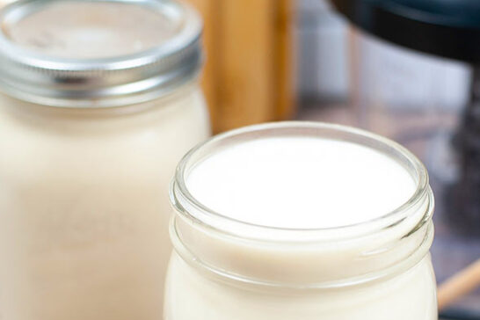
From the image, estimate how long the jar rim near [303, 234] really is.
close to 3.5 inches
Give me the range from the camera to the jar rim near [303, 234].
21.2 inches, roughly.
